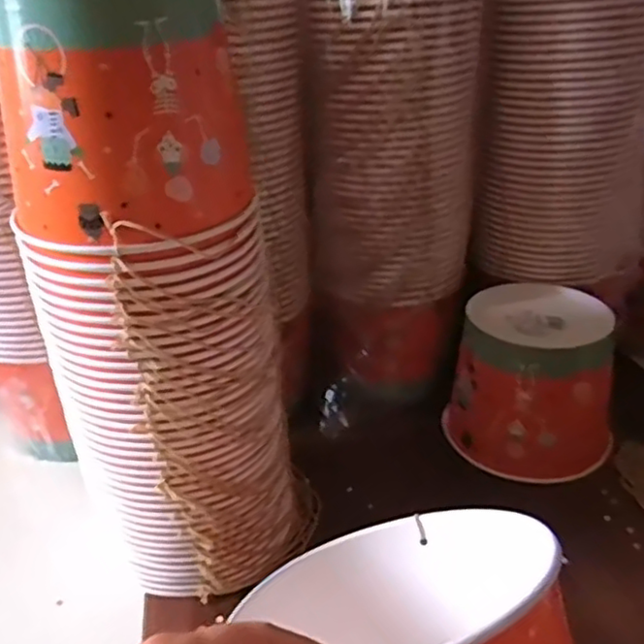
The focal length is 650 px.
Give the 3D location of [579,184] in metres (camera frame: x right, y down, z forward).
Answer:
(0.244, -0.130, 0.635)

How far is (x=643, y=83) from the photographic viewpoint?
0.60m

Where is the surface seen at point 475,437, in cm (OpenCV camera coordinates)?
(14.8, 11.2, 63.5)

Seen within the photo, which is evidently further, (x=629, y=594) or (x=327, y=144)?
(x=327, y=144)

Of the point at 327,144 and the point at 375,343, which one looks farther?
the point at 375,343

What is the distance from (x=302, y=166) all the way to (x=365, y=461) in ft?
0.96

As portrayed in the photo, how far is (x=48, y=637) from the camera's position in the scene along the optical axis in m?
0.49

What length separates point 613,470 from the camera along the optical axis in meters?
0.62

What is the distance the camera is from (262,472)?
0.51 m

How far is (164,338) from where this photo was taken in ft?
1.31

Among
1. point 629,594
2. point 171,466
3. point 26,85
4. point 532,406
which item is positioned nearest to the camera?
point 26,85

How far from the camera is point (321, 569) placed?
0.39 metres

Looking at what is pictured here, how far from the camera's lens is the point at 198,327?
40.5cm

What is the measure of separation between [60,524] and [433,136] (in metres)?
0.49

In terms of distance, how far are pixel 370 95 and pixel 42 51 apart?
31.3cm

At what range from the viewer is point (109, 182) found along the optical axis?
14.11 inches

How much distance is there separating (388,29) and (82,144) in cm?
30.0

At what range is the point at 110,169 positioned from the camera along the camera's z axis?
1.167 feet

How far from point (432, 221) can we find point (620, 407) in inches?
13.24

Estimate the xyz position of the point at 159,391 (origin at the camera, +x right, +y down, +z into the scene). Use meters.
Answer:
(-0.104, 0.044, 0.412)

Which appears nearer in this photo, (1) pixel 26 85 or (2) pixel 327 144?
(1) pixel 26 85

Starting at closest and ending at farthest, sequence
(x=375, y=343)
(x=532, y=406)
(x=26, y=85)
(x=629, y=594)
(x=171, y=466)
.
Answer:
(x=26, y=85), (x=171, y=466), (x=629, y=594), (x=532, y=406), (x=375, y=343)

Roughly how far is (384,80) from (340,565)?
0.40 meters
